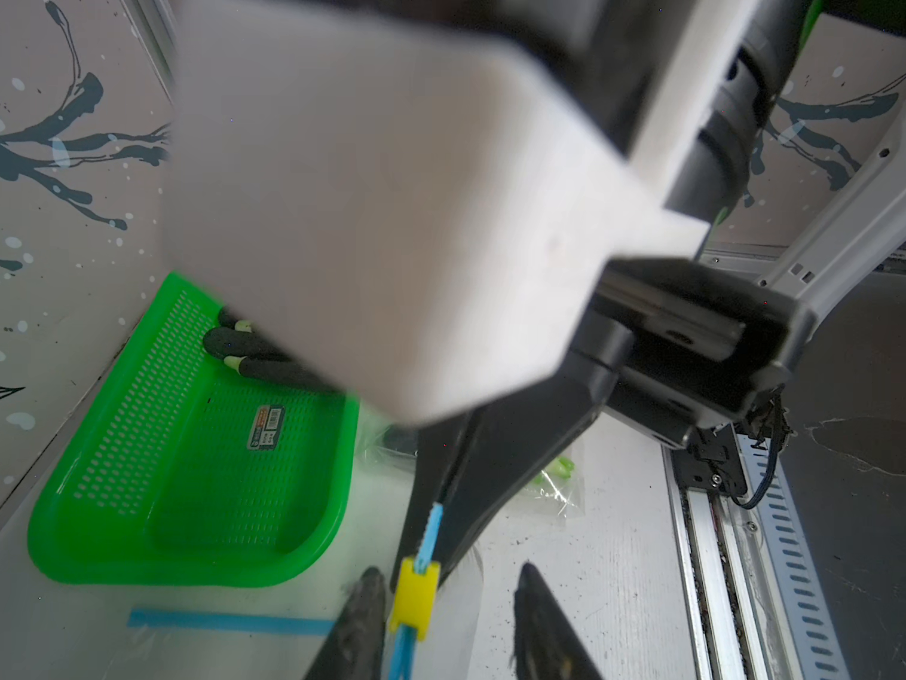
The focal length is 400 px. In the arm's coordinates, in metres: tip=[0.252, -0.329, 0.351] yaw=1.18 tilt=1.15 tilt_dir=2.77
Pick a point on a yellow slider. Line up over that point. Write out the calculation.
Yellow slider: at (415, 598)
Where the gripper would land: (449, 579)
Offset right in the picture ≈ -0.007 m
Offset up in the picture ≈ -0.004 m
Picture right, in the arm's axes = (cos(yaw), sin(yaw)) = (cos(1.18), sin(1.18)) = (0.381, 0.925)
Picture up, in the arm's axes = (-sin(yaw), cos(yaw)) = (-0.925, 0.381)
Move = offset right * picture right + offset up * picture up = -0.007 * (0.381, 0.925) + (-0.004) * (-0.925, 0.381) = (0.001, -0.008) m
Goal = tip + move = (0.252, -0.329) + (0.001, -0.008) = (0.253, -0.337) m
Length of the move = sqrt(0.001^2 + (-0.008)^2) = 0.008 m
Lined up already (within 0.02 m)? 0.008 < 0.02, so yes
